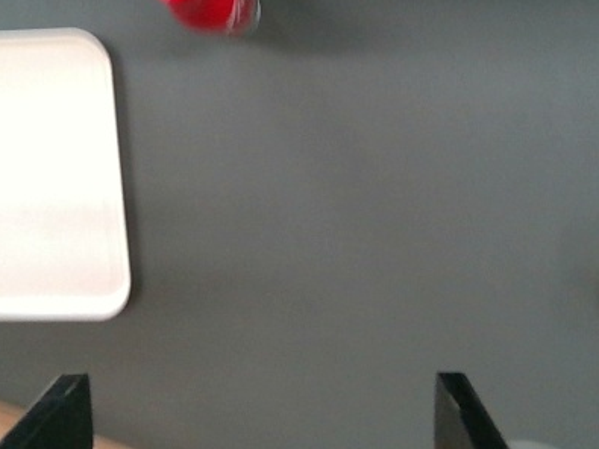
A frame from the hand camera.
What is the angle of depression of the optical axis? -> 75 degrees
